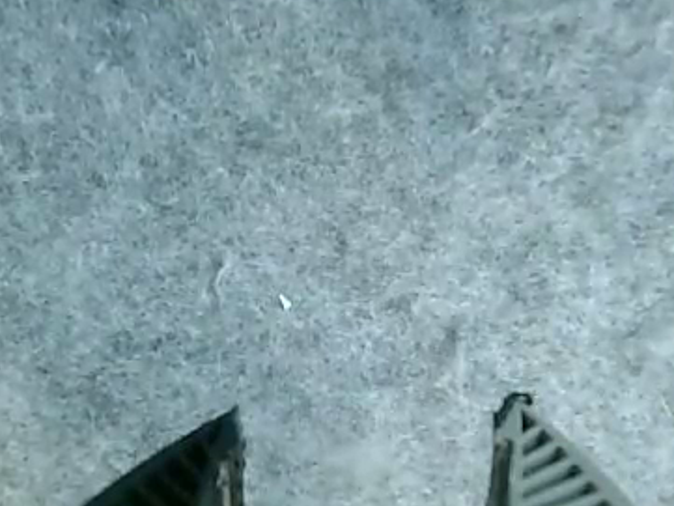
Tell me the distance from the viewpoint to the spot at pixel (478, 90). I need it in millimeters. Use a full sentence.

In this image, the depth of the spot at pixel (478, 90) is roughly 156 millimeters.

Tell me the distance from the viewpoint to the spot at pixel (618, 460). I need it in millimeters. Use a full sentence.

In this image, the depth of the spot at pixel (618, 460) is roughly 180 millimeters.

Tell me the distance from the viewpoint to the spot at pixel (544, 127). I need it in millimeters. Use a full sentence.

In this image, the depth of the spot at pixel (544, 127) is roughly 158 millimeters.

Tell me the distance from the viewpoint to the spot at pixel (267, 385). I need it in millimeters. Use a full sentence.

In this image, the depth of the spot at pixel (267, 385) is roughly 171 millimeters.

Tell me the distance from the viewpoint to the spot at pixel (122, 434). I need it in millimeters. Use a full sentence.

In this image, the depth of the spot at pixel (122, 434) is roughly 173 millimeters.

